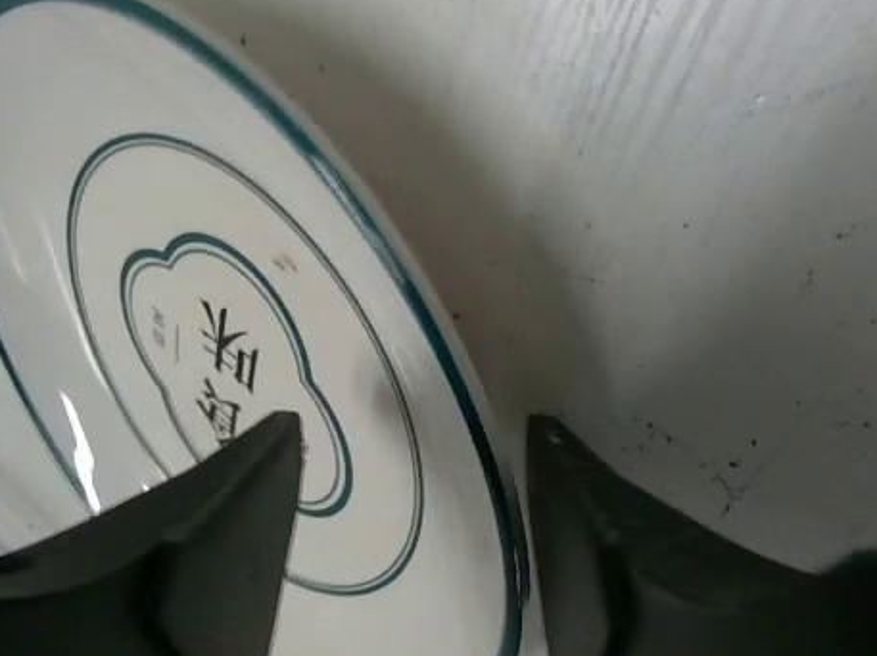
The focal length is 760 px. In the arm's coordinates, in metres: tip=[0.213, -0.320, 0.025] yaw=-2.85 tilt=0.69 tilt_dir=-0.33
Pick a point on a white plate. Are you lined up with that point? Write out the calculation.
White plate: pixel (187, 273)
Where the gripper would land if it went straight down: (431, 414)
Error right in the picture ≈ -0.074 m
Error up in the picture ≈ 0.013 m
Picture right, in the arm's axes = (cos(yaw), sin(yaw)) = (cos(-2.85), sin(-2.85)) = (-0.958, -0.287)
Picture up, in the arm's axes = (-sin(yaw), cos(yaw)) = (0.287, -0.958)
Move = error right × picture right + error up × picture up = -0.074 × (-0.958, -0.287) + 0.013 × (0.287, -0.958) = (0.075, 0.009) m
New position = tip + move = (0.213, -0.320) + (0.075, 0.009) = (0.288, -0.311) m
Length of the move = √(0.075² + 0.009²) = 0.076 m
Lined up (within 0.02 m)? 0.076 ≥ 0.02, so no
